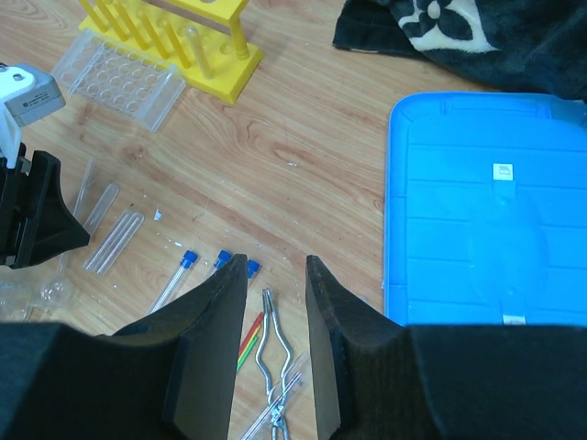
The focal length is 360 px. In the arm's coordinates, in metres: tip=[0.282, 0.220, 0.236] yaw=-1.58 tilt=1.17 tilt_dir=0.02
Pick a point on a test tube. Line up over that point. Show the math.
Test tube: pixel (190, 257)
Spot straight below the gripper: (295, 302)
Gap right in the picture ≈ -0.108 m
Gap up in the picture ≈ 0.045 m
Picture right, in the arm's axes = (cos(yaw), sin(yaw)) = (cos(-1.58), sin(-1.58)) = (-0.009, -1.000)
Picture up, in the arm's axes = (-sin(yaw), cos(yaw)) = (1.000, -0.009)
Move = gap right × picture right + gap up × picture up = -0.108 × (-0.009, -1.000) + 0.045 × (1.000, -0.009) = (0.046, 0.108) m
Goal = tip + move = (0.282, 0.220) + (0.046, 0.108) = (0.328, 0.328) m
Distance to move = √(0.046² + 0.108²) = 0.117 m
Lined up before moving (within 0.02 m)? 0.117 ≥ 0.02, so no
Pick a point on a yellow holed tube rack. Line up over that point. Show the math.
Yellow holed tube rack: pixel (216, 61)
Spot straight below the gripper: (295, 302)
Gap right in the picture ≈ -0.093 m
Gap up in the picture ≈ 0.280 m
Picture right, in the arm's axes = (cos(yaw), sin(yaw)) = (cos(-1.58), sin(-1.58)) = (-0.009, -1.000)
Picture up, in the arm's axes = (-sin(yaw), cos(yaw)) = (1.000, -0.009)
Move = gap right × picture right + gap up × picture up = -0.093 × (-0.009, -1.000) + 0.280 × (1.000, -0.009) = (0.281, 0.090) m
Goal = tip + move = (0.282, 0.220) + (0.281, 0.090) = (0.563, 0.310) m
Distance to move = √(0.281² + 0.090²) = 0.295 m
Lined up before moving (within 0.02 m)? 0.295 ≥ 0.02, so no
